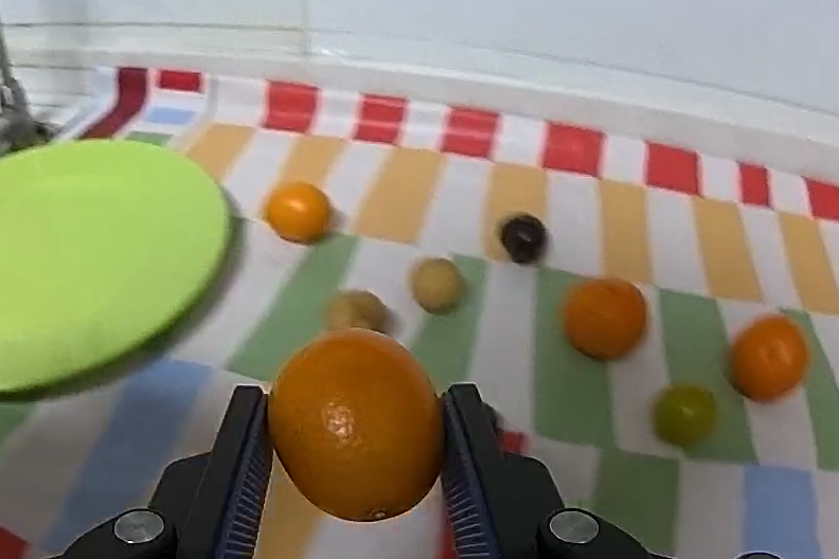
Turning the camera which way, right or left, would fail to move the green fruit at <682, 415> toward the centre of the frame? Answer: Left
Suppose the lens is sharp at the distance of the orange at <353, 406>. Is the green fruit at <682, 415> blurry from being in front of the focus or behind the focus? Answer: Behind the focus
Reading the picture like a line of English text, which of the green fruit at <682, 415> or the orange at <353, 406> would you reach first? Answer: The orange
If the camera's near clipping plane were pushed steadily outward, which of the green fruit at <682, 415> or the orange at <353, 406> would get clipped first? Answer: The orange
